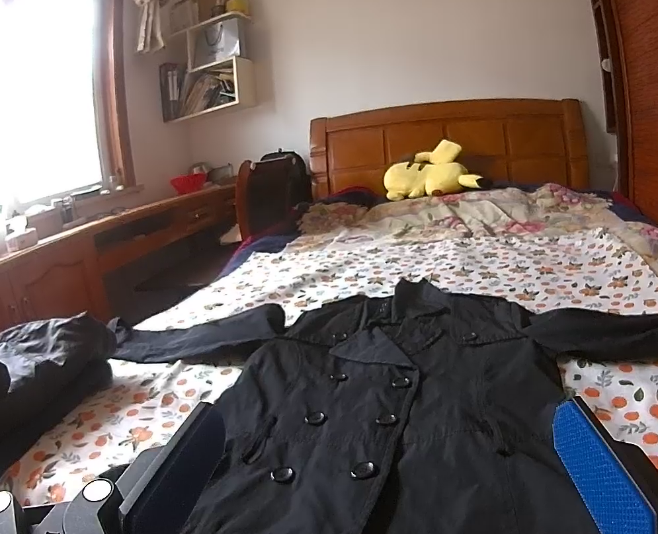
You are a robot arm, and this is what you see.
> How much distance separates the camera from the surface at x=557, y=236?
Approximately 1114mm.
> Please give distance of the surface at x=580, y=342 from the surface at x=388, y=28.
It's about 2084mm.
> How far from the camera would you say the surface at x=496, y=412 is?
410mm, roughly.
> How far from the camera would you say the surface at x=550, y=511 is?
I'd estimate 246mm.
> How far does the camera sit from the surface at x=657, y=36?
I'd estimate 903mm.
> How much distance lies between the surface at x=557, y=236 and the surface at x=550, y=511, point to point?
About 1059mm apart.
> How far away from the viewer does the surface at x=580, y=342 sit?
Approximately 491mm.
